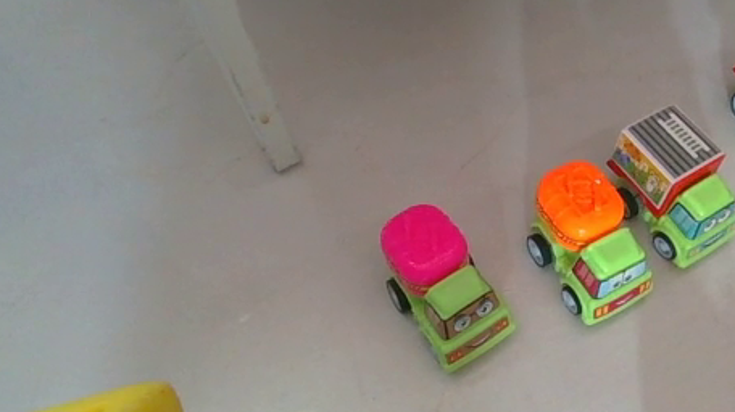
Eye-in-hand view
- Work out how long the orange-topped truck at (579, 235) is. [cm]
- Somewhere around 5.5cm.
